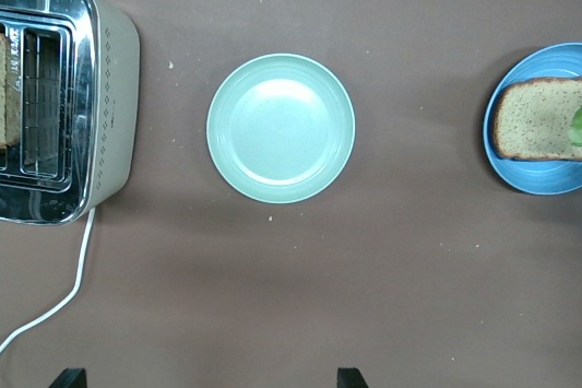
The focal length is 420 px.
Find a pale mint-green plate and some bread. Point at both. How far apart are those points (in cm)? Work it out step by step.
Pale mint-green plate: at (282, 119), depth ~ 58.2 cm
Bread: at (536, 108), depth ~ 55.8 cm
Offset in the image plane ~ 33.7 cm
Depth offset = 58.2 - 55.8 = 2.4 cm
Distance = sqrt(offset in the image plane**2 + depth offset**2) = sqrt(33.7**2 + 2.4**2) = 33.8 cm
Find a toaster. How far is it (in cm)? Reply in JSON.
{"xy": [73, 56], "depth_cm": 39.8}
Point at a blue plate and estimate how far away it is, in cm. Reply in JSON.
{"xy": [546, 178], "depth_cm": 59.3}
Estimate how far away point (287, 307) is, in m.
0.662
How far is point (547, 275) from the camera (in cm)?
64.2
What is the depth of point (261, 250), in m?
0.639
